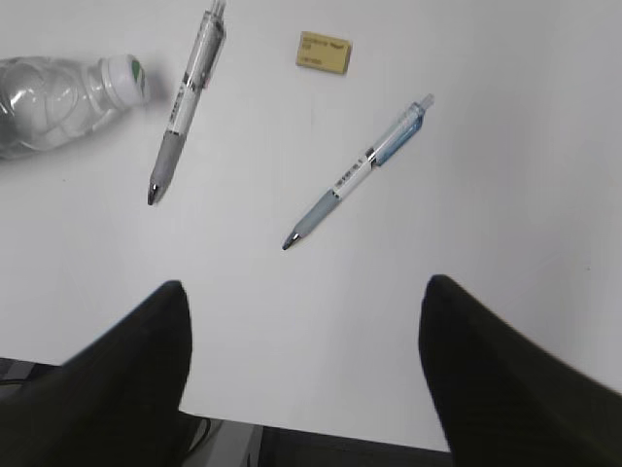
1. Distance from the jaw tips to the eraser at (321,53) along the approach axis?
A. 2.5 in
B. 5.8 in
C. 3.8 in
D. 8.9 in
D
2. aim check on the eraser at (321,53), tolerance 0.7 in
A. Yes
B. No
B
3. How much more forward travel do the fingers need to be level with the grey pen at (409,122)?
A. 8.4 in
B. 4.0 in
A
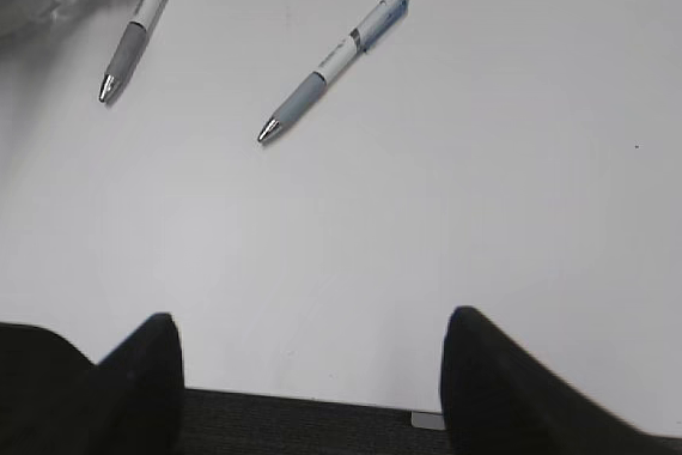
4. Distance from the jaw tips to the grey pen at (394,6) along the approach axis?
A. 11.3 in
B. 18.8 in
A
